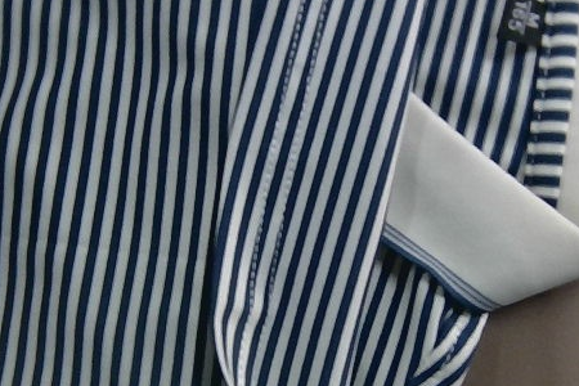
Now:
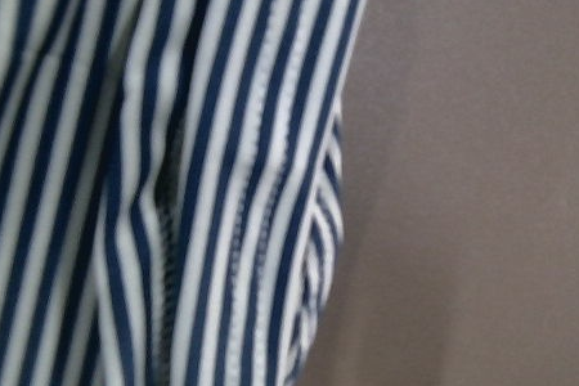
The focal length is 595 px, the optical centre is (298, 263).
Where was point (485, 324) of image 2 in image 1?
out of view
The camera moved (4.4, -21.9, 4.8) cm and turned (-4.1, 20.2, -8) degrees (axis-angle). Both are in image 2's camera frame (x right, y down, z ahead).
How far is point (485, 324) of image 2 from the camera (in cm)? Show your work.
Same point in image 1: out of view, so can't triangulate
Estimated depth: about 16.8 cm
